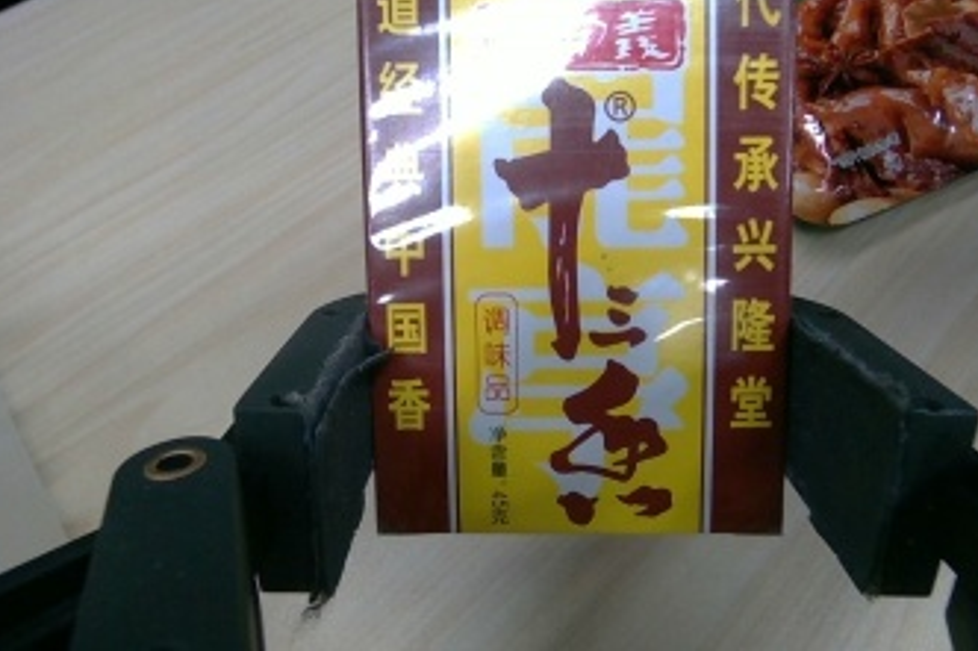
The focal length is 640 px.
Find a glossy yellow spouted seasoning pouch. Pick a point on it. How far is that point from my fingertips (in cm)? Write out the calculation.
Where the fingertips would meet: at (570, 340), depth ≈ 11.4 cm
Glossy yellow spouted seasoning pouch: at (578, 69), depth ≈ 8.6 cm
Ahead = object depth − fingertip depth = 8.6 − 11.4 = -2.8 cm
Right of the fingertips ≈ -0.1 cm
Down from the fingertips ≈ -3.8 cm
Straight-line distance = √(ahead² + right² + down²) = √((-2.8)² + (-0.1)² + (-3.8)²) = 4.7 cm
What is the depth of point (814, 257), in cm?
19.0
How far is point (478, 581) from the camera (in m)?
0.150
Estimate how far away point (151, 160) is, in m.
0.270
